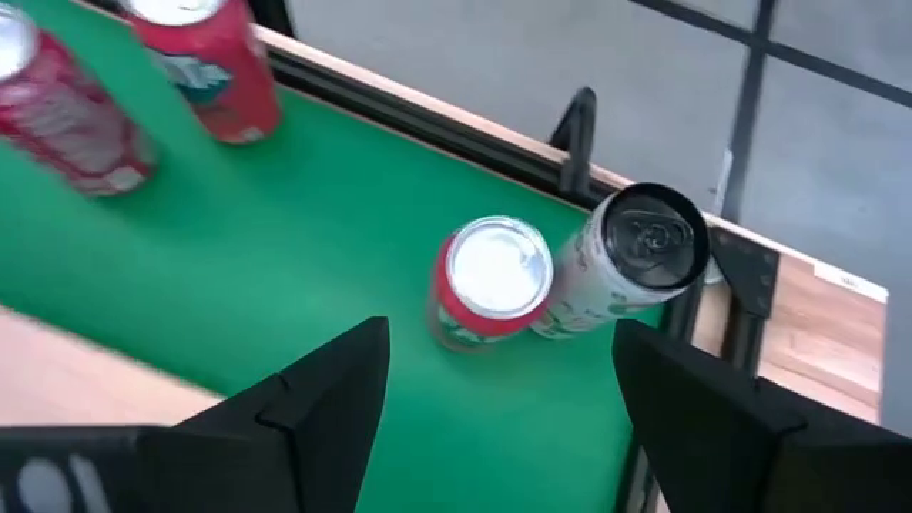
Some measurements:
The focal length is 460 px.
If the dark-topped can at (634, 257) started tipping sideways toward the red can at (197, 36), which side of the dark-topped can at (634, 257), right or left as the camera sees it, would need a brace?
left
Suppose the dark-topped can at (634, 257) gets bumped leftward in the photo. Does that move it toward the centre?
yes
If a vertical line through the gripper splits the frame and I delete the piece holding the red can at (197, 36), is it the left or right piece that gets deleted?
left
